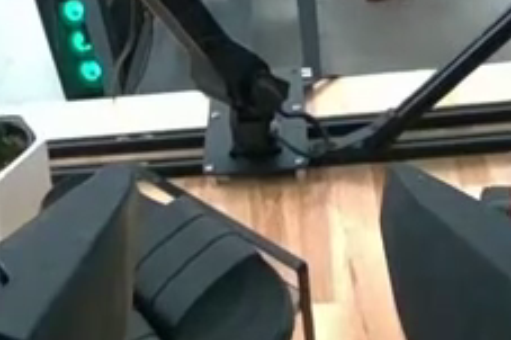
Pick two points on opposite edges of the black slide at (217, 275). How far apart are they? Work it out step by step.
Physical span ≈ 9.1 cm
Edge pixels: (153, 326), (255, 247)
Apparent span = √((255 − 153)² + (326 − 247)²) = 129 px
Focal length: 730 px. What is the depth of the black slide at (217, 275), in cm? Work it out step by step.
Depth = focal length × physical span ÷ apparent span = 730 × 9.1 ÷ 129 = 51.5 cm
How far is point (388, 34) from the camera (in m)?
2.772
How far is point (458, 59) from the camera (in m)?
0.817
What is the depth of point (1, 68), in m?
3.047
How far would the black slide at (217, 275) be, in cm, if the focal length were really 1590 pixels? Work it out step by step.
Depth = focal length × physical span ÷ apparent span = 1590 × 9.1 ÷ 129 = 112.2 cm
